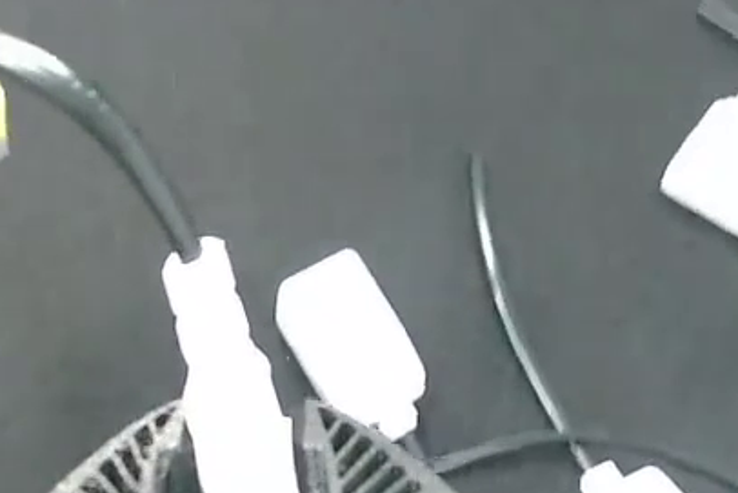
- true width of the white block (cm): 3.3
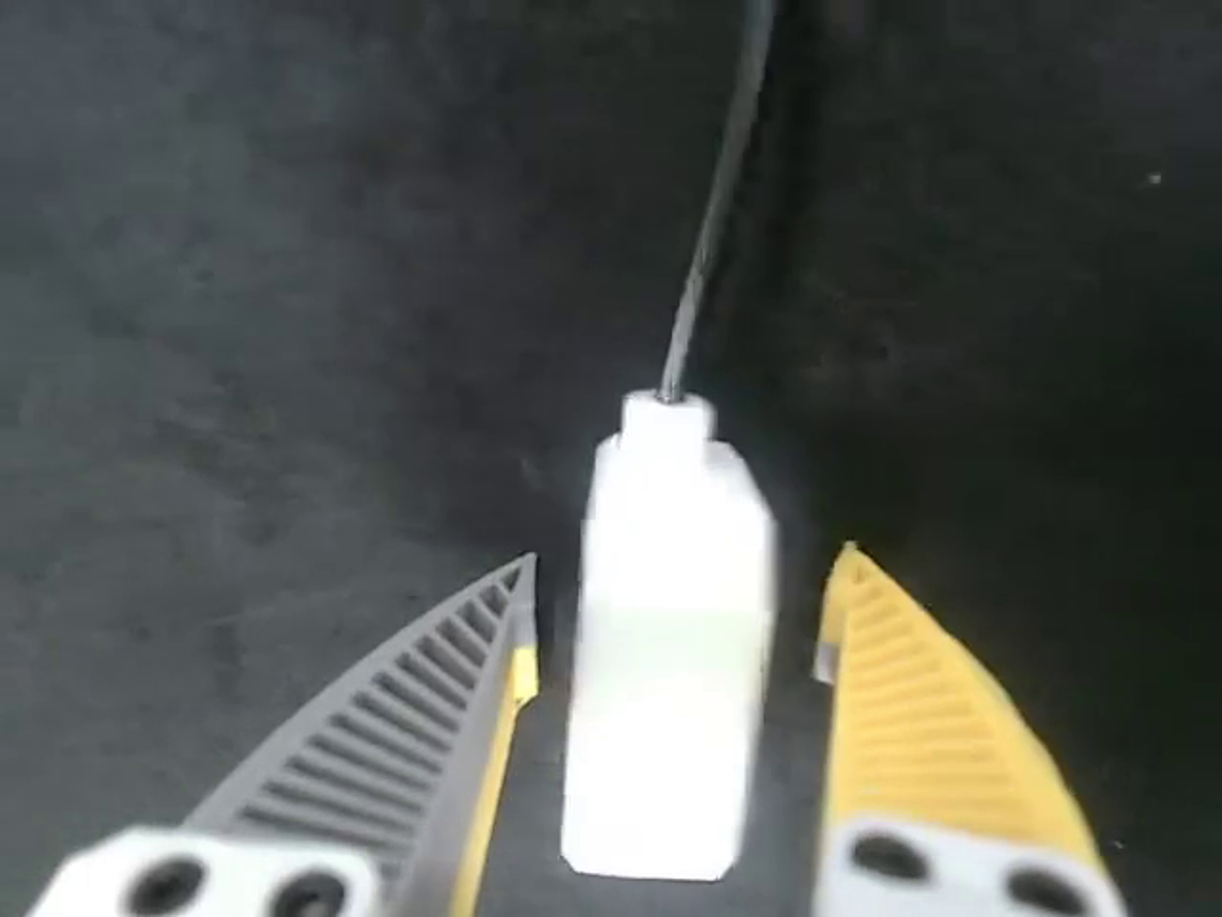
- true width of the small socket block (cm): 2.5
